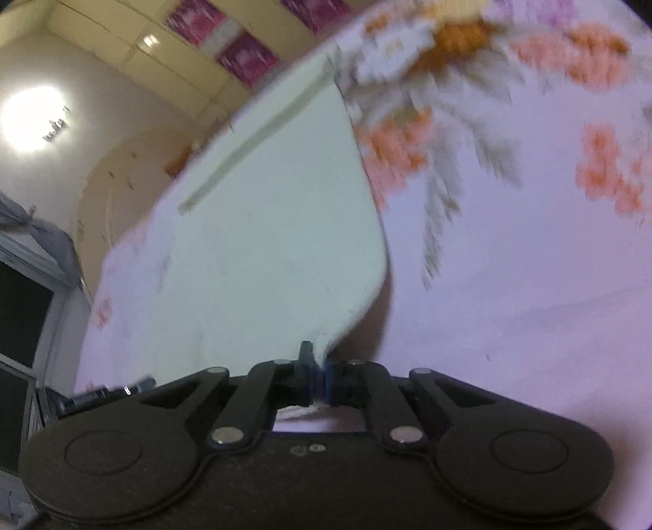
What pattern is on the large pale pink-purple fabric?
flowers and leaves
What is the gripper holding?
a white cloth
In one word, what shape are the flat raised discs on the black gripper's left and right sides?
round
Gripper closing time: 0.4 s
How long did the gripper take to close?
The gripper took 0.4 s to close.
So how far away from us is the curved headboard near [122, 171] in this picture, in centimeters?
151.5 centimeters.
